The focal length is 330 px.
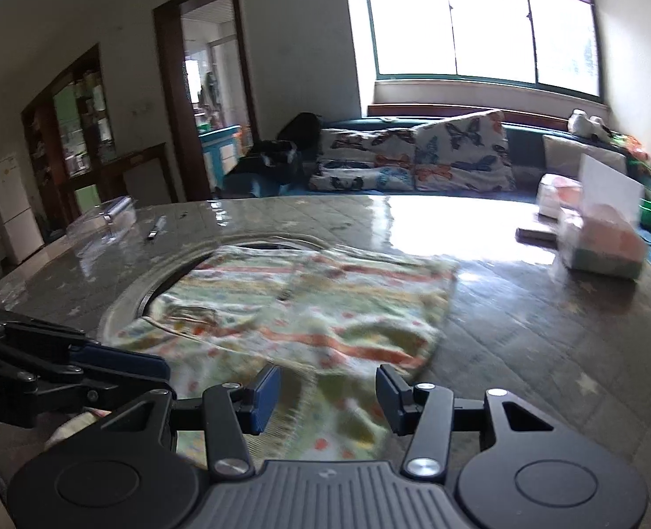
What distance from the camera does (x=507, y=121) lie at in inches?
75.59

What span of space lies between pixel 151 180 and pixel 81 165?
235.0cm

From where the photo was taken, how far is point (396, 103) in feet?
7.906

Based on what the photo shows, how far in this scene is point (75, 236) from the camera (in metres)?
0.548

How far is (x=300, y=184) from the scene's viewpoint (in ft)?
6.234

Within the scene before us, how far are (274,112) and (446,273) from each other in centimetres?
219.2

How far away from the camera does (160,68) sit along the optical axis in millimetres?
2178

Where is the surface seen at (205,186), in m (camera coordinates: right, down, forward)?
(-1.104, -0.737, 2.842)

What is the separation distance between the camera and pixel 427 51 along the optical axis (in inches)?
88.31

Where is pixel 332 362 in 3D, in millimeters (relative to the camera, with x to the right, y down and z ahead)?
(6, 75, 246)

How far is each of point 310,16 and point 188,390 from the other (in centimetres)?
232.9

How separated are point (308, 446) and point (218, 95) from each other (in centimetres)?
465.8

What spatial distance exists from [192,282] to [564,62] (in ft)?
10.331

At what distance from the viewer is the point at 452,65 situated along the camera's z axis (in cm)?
223.4

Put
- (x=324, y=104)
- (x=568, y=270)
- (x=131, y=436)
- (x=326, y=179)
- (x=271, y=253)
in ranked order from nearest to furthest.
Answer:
1. (x=131, y=436)
2. (x=568, y=270)
3. (x=271, y=253)
4. (x=326, y=179)
5. (x=324, y=104)

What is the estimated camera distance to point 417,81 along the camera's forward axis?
228.5cm

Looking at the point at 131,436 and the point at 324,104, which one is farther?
the point at 324,104

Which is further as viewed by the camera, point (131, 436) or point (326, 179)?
point (326, 179)

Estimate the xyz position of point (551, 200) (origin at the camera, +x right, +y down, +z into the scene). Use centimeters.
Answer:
(38.9, -12.0, 46.1)

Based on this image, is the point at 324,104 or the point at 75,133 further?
the point at 75,133

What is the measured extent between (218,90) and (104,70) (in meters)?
1.776

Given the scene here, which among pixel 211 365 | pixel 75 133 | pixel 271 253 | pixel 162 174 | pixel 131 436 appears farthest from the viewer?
pixel 75 133

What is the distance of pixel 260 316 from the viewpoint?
320 millimetres
